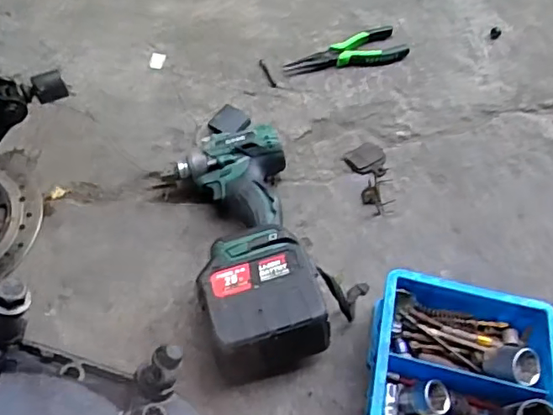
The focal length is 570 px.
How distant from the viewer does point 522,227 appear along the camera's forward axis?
0.69m

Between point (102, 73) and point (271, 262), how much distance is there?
403 mm

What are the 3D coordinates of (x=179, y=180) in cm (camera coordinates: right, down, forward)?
(-11.8, -3.3, 69.9)

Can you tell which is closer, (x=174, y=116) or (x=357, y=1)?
(x=174, y=116)

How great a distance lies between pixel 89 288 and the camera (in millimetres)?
613

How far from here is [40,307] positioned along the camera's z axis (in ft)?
1.93

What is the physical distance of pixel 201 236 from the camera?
657 mm

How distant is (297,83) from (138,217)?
0.30 metres

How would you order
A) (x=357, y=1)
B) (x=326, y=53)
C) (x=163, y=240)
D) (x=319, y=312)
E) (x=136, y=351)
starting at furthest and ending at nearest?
(x=357, y=1)
(x=326, y=53)
(x=163, y=240)
(x=136, y=351)
(x=319, y=312)

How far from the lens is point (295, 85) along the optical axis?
2.620 feet

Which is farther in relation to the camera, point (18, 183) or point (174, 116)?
point (174, 116)

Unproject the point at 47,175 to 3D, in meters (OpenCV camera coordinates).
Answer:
(-0.281, -0.040, 0.704)

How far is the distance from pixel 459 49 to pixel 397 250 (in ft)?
1.20

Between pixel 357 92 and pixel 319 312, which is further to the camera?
pixel 357 92

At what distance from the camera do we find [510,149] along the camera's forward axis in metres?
0.76

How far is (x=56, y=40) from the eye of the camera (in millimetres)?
818

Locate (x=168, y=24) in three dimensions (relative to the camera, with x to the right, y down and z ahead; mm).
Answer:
(-160, -271, 851)

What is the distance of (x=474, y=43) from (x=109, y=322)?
0.67 meters

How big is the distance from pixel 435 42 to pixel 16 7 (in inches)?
24.45

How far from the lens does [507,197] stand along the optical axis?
2.337 ft

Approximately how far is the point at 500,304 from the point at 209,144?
359 millimetres

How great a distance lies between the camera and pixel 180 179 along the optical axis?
0.68 m

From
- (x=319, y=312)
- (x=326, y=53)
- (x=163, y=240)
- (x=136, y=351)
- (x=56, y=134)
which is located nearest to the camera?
(x=319, y=312)
